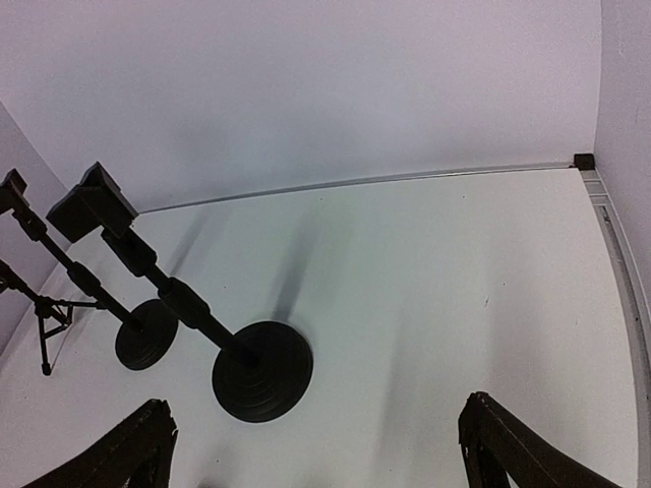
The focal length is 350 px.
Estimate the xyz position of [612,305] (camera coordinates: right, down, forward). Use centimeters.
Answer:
(26.9, 5.6, 23.8)

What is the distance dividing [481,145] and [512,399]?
1.076 ft

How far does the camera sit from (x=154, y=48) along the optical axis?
43.1 centimetres

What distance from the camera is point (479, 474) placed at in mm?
77

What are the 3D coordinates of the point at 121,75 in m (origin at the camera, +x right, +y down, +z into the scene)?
(-0.333, -0.286, 0.480)

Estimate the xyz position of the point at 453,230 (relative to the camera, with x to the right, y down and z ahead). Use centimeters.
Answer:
(15.1, -1.6, 37.3)

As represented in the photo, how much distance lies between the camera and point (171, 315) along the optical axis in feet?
1.41

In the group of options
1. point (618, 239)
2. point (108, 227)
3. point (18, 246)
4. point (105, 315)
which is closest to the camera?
point (108, 227)

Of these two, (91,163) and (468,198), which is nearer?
(468,198)

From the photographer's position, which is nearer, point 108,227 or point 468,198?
point 108,227

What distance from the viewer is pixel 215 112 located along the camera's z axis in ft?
1.65

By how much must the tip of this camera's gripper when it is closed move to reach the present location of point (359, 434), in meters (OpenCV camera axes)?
(0.035, 0.106, 0.167)

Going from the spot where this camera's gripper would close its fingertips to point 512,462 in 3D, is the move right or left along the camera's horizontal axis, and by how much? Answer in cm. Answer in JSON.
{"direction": "right", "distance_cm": 4.6}

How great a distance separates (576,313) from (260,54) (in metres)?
0.47

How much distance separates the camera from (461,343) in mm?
283

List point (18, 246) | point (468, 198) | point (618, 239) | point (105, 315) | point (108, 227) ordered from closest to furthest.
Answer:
1. point (108, 227)
2. point (618, 239)
3. point (468, 198)
4. point (105, 315)
5. point (18, 246)

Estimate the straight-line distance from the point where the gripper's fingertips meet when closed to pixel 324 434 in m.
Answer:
0.21

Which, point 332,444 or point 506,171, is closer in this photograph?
point 332,444

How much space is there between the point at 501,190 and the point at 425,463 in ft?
1.04

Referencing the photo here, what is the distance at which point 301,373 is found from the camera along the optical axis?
31.0 centimetres

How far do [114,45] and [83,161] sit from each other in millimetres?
355

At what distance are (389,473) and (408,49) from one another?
43.0 centimetres

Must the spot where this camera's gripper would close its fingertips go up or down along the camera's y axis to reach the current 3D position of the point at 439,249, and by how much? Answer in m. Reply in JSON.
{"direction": "up", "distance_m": 0.047}

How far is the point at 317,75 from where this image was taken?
41.7 cm

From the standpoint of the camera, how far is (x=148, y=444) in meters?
0.08

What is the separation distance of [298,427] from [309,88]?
0.40m

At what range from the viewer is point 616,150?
11.56 inches
